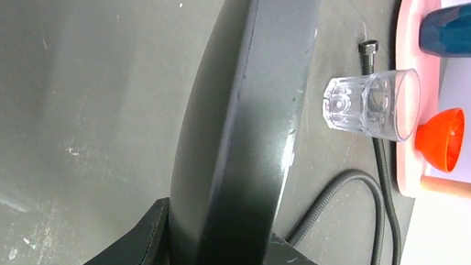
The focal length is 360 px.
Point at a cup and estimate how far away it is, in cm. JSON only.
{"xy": [377, 104], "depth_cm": 40.1}
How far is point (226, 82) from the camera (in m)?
0.08
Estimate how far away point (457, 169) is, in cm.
80.3
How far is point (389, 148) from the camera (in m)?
0.63
